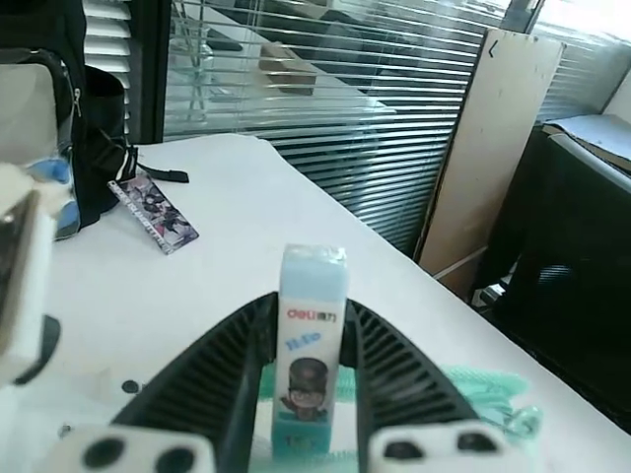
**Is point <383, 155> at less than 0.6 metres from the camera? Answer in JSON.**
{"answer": false}

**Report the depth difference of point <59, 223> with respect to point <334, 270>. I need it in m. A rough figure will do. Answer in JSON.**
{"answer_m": 0.32}

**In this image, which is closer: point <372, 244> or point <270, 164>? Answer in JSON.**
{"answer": "point <372, 244>"}

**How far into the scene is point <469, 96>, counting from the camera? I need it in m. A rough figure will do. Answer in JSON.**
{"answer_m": 1.03}

